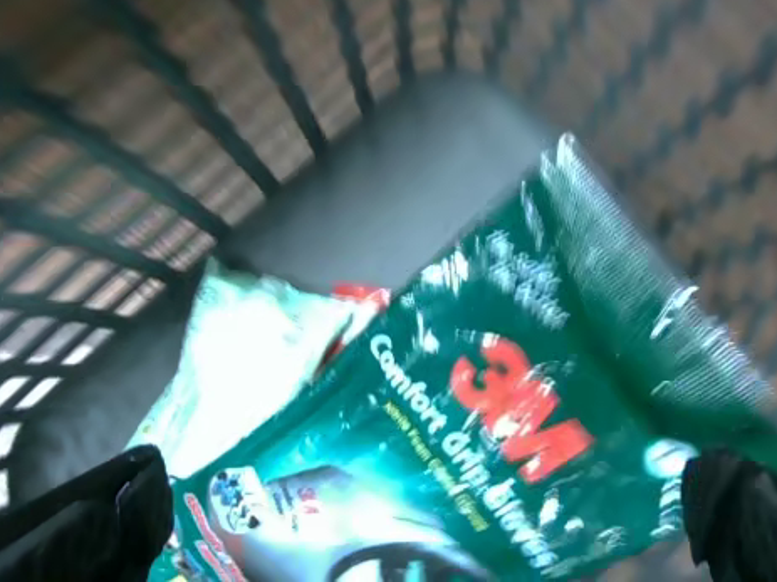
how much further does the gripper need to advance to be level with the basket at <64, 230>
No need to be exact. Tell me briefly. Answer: About 12cm along the axis.
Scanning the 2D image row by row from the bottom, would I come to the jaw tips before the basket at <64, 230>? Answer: Yes.
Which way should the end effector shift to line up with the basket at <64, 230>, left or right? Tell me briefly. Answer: Left, that's it.
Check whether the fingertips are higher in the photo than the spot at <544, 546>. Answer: Yes.
